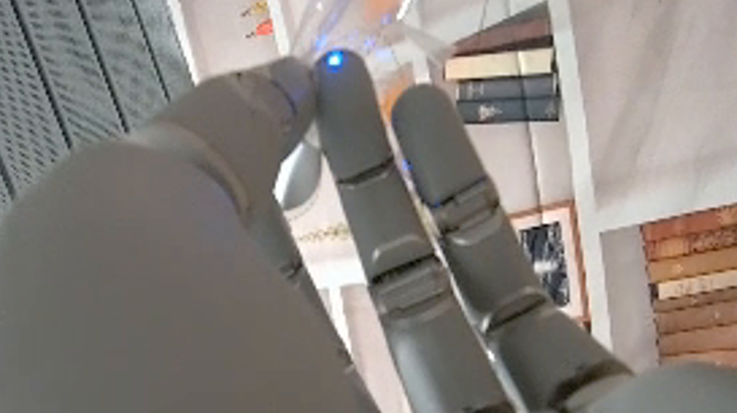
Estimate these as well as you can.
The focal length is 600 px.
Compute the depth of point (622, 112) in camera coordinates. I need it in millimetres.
The depth is 621 millimetres.

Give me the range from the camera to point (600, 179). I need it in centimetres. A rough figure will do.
63 centimetres, roughly.

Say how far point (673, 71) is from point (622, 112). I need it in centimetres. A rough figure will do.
The distance is about 5 centimetres.

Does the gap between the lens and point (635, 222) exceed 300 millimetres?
Yes

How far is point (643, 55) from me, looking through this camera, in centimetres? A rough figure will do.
The depth is 61 centimetres.

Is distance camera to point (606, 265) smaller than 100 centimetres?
Yes

